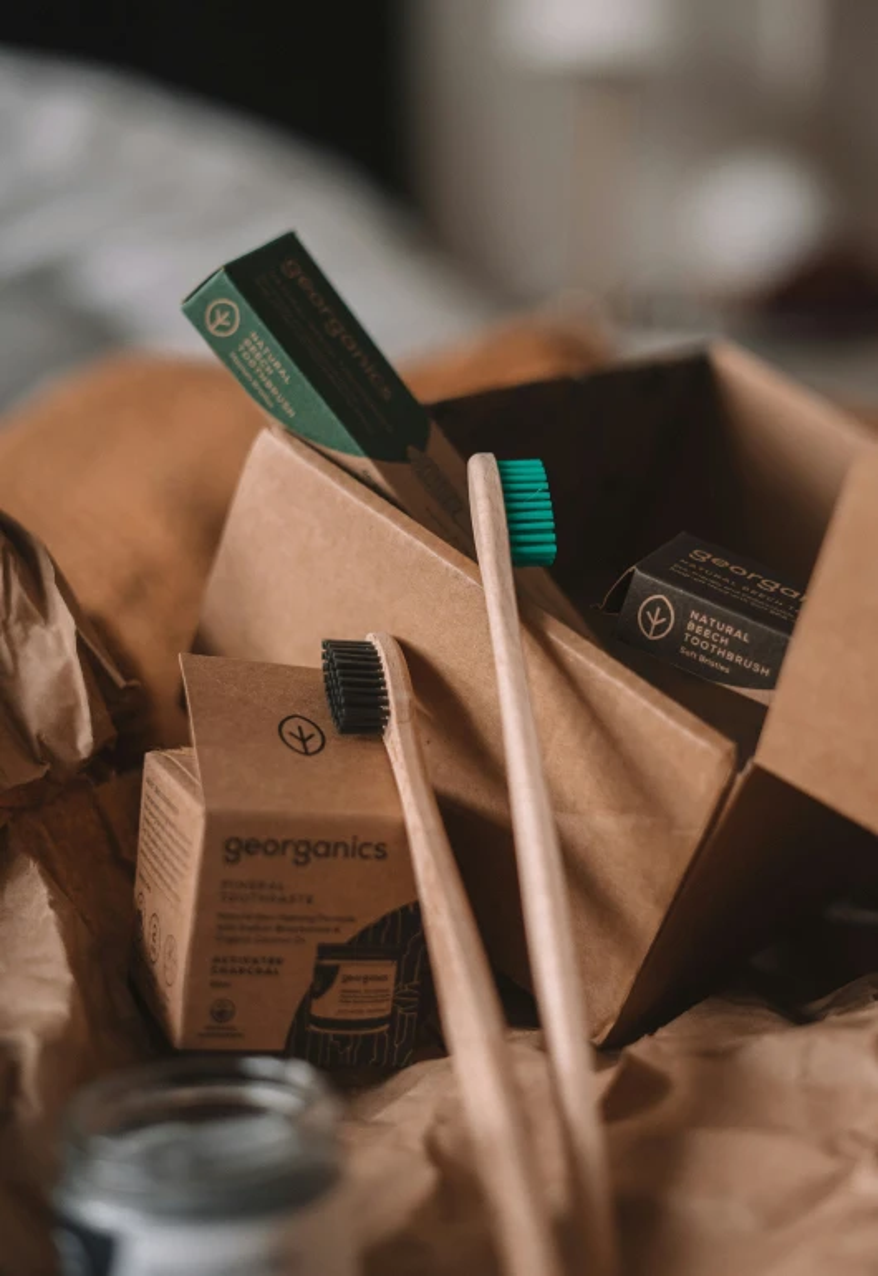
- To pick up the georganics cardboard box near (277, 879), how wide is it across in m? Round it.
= 0.07
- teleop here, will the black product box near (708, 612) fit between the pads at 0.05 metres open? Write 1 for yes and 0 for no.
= 1
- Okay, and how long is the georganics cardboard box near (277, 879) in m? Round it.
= 0.10
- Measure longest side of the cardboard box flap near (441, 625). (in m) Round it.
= 0.16
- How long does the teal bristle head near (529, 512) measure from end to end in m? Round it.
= 0.03
